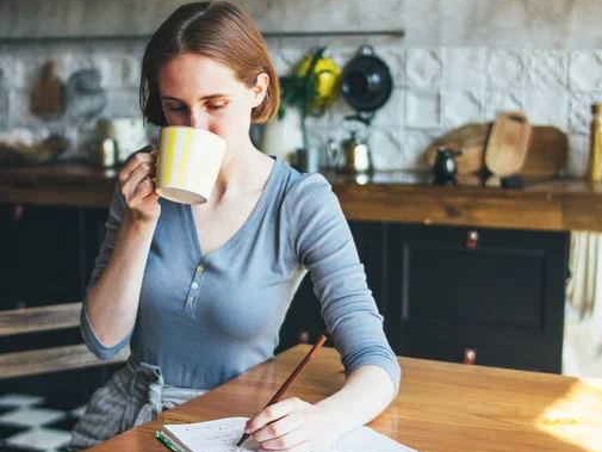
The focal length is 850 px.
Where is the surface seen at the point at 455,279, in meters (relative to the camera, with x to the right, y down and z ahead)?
(0.53, 0.18, 2.92)

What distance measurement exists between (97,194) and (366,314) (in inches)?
85.7

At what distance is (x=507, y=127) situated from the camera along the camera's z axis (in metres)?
3.39

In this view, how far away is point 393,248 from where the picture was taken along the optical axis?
9.78 ft

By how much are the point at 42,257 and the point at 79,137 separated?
0.84 m

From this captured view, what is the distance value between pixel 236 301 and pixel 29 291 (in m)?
2.31

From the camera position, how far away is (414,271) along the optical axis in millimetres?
2979

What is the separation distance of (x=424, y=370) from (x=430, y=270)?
147 cm

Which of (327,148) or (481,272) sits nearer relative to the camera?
(481,272)

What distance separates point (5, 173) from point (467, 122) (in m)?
1.93

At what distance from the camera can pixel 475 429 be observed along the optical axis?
3.93 feet

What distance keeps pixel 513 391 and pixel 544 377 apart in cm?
11

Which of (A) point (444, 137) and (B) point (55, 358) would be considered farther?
(A) point (444, 137)

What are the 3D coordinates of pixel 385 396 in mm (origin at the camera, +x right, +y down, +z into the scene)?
(127, 255, 1269)

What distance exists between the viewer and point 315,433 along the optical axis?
1105 mm

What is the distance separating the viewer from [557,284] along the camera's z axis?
109 inches

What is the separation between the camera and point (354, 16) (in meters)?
3.66

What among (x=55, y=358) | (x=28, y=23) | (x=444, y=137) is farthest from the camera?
(x=28, y=23)

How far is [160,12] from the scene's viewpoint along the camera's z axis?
3.99m

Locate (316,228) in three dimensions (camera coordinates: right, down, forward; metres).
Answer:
(0.03, 0.00, 1.54)

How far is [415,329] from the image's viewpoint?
2.98 meters

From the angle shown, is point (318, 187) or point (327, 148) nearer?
point (318, 187)

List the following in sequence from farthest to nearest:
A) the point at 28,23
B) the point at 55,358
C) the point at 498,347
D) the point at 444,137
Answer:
the point at 28,23, the point at 444,137, the point at 498,347, the point at 55,358
